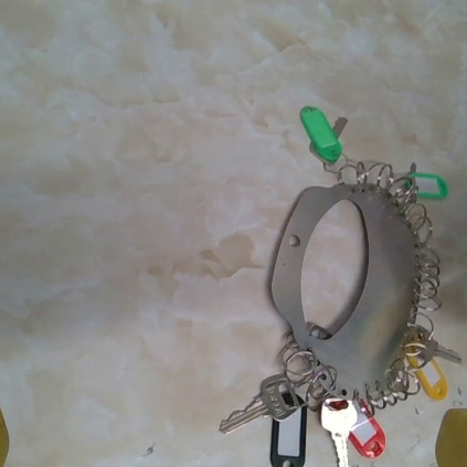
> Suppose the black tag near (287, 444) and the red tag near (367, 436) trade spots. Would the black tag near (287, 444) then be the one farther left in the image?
no
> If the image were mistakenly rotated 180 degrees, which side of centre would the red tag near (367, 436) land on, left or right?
left
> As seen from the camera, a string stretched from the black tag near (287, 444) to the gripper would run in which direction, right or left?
left
